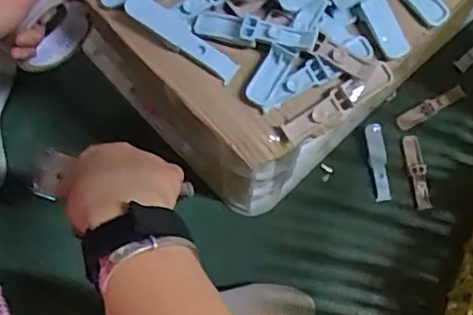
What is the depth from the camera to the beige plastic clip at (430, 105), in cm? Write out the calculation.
Opposite edges: (397, 126), (462, 88)
Actual size across the line of sight ≈ 10.2 cm
Size in pixels = √((462 − 397)² + (126 − 88)²) = 75 px
Focal length ≈ 590 px
Depth = focal length × actual size ÷ size in pixels = 590 × 10.2 ÷ 75 = 80.2 cm
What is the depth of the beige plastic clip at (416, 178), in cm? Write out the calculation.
Opposite edges: (408, 135), (425, 210)
Actual size across the line of sight ≈ 10.2 cm
Size in pixels = √((425 − 408)² + (210 − 135)²) = 77 px
Depth = focal length × actual size ÷ size in pixels = 590 × 10.2 ÷ 77 = 78.2 cm
